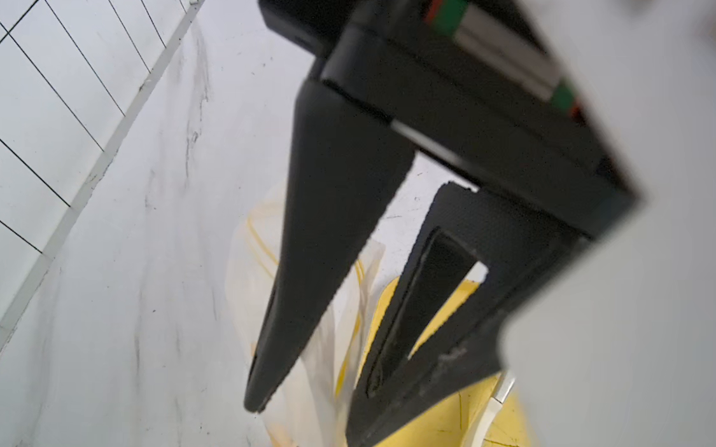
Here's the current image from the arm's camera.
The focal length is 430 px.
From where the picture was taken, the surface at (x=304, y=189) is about 79 mm away.
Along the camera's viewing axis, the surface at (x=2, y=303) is 385 mm out.
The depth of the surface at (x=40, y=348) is 347 mm.
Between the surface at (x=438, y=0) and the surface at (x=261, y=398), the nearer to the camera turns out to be the surface at (x=438, y=0).
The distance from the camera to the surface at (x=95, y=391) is 324 mm.
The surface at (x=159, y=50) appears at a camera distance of 589 mm.
